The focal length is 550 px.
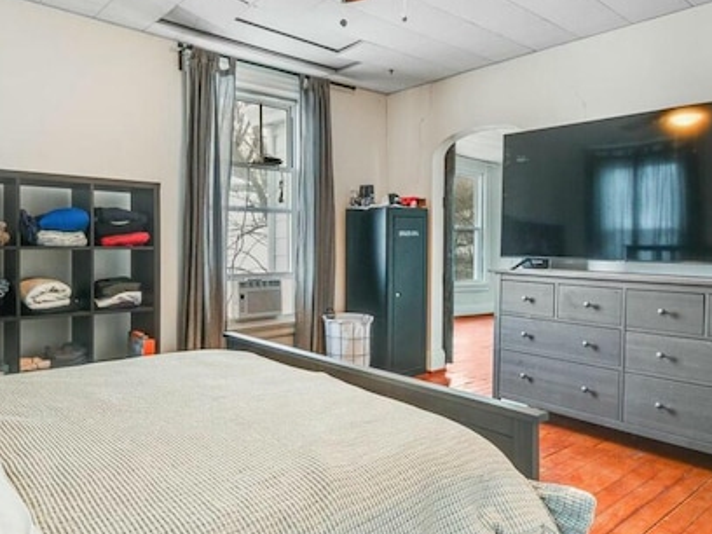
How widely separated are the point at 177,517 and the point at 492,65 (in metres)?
4.37

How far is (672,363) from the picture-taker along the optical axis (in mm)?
3124

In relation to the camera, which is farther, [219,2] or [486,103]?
[486,103]

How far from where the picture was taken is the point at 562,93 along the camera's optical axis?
13.6 feet

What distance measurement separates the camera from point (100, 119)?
11.2ft

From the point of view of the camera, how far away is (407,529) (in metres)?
1.12

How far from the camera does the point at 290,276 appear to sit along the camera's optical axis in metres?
4.66

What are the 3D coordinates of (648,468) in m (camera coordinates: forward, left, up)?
(3.01, -1.51, -1.06)

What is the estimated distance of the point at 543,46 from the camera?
414 cm

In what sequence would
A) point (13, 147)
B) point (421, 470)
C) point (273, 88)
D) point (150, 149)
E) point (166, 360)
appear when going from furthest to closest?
point (273, 88), point (150, 149), point (13, 147), point (166, 360), point (421, 470)

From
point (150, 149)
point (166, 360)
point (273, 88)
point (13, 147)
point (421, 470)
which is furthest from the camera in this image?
point (273, 88)

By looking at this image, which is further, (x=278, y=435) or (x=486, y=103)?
(x=486, y=103)

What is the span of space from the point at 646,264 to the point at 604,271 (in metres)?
0.30

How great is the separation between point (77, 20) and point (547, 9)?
2.87 metres

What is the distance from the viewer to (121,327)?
3452 mm

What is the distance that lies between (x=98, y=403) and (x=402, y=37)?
3268 millimetres

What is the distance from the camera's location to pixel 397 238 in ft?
15.2

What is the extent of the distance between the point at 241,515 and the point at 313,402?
2.09 feet

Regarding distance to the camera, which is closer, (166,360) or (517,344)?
(166,360)

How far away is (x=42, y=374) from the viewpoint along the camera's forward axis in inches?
72.9

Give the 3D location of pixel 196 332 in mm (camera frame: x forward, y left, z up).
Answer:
(3747, 1133, -463)

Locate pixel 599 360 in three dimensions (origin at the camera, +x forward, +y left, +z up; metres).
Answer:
(3.40, -1.41, -0.56)

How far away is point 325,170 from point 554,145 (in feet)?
5.77
